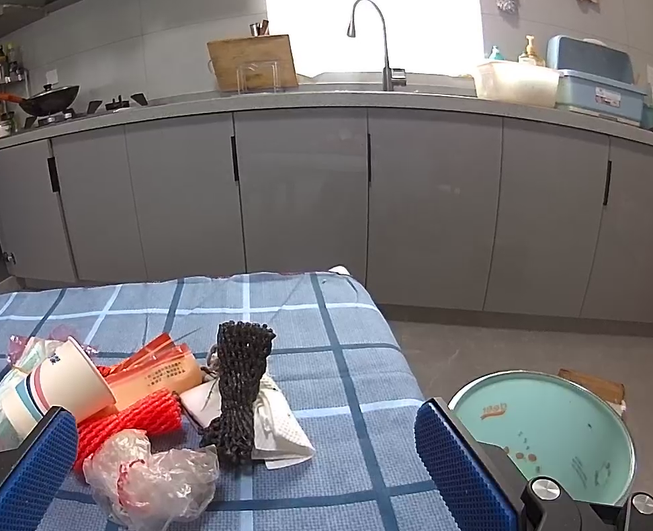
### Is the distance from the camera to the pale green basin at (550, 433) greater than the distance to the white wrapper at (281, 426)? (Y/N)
Y

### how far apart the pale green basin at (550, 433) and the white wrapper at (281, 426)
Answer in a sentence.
My estimate is 35 cm.

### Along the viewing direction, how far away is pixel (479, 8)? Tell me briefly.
146 cm or so.

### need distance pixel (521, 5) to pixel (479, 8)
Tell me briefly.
~21 cm

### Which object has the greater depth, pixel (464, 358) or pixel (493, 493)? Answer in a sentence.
I think pixel (464, 358).

